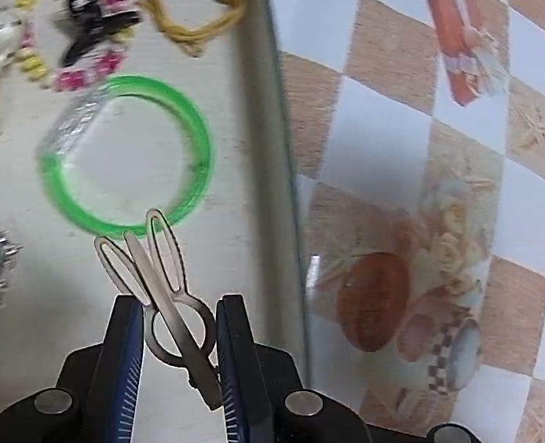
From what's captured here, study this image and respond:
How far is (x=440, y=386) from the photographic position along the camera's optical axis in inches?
10.14

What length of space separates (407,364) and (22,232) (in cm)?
21.0

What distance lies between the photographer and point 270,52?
0.724 ft

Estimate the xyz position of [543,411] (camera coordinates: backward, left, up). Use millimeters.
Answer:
(-280, -192, -131)

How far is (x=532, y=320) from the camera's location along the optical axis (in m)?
0.285

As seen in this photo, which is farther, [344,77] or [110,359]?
[344,77]

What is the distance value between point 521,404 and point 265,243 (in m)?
0.207

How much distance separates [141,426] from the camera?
0.206 metres

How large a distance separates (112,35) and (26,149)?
0.072 meters

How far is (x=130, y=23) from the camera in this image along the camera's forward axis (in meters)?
0.212

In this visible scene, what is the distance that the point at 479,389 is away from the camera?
265 mm

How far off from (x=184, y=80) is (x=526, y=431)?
0.308 metres

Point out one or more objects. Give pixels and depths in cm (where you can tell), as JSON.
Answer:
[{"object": "yellow cord tie", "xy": [195, 3]}, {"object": "beige rabbit-ear hair clip", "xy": [156, 286], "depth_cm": 12.6}, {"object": "green bangle", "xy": [125, 152]}, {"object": "pink-yellow bead bracelet", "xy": [38, 58]}]

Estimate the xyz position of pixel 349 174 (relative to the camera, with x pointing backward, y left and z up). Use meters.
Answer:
(-0.259, -0.042, 0.025)

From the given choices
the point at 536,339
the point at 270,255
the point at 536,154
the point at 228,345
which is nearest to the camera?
the point at 228,345

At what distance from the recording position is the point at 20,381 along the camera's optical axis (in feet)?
0.624

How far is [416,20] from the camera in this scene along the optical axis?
0.292 m

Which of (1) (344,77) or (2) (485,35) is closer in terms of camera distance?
(1) (344,77)
